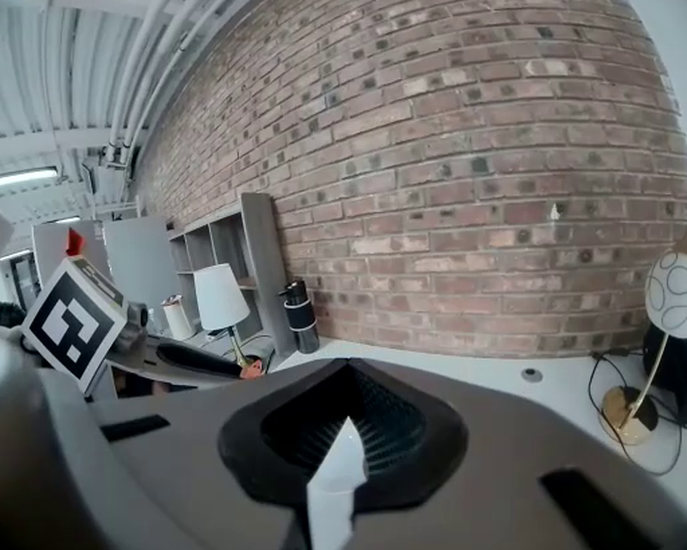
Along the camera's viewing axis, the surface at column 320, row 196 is 61.4cm out.
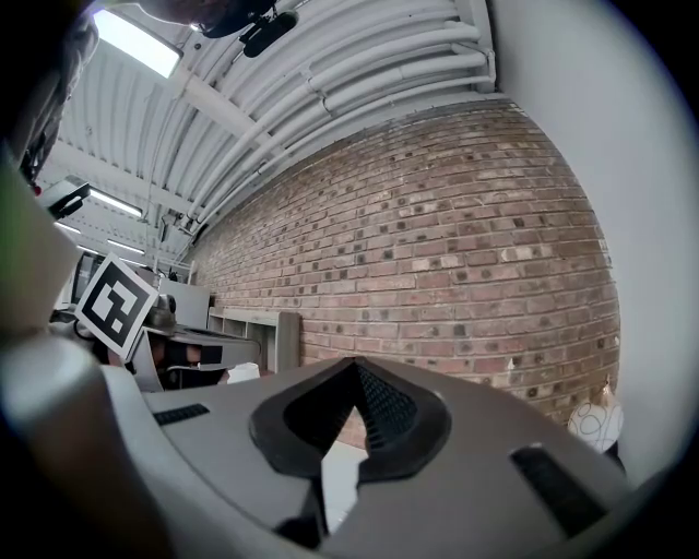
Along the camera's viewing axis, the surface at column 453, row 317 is 48.9cm out.
